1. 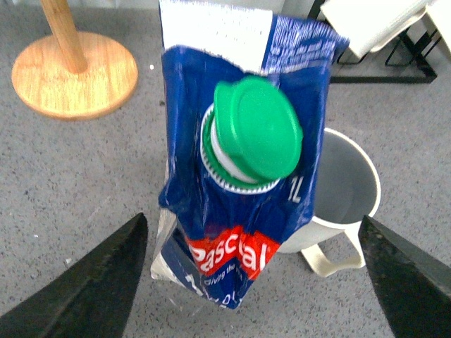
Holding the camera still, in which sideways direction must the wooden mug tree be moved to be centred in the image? Right
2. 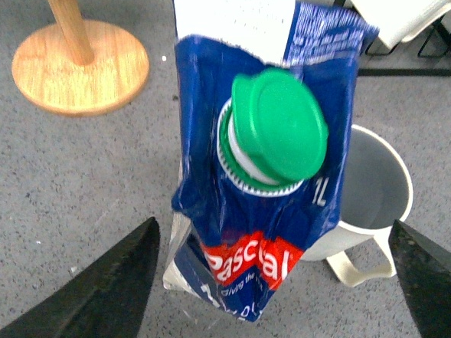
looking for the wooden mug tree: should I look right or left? Left
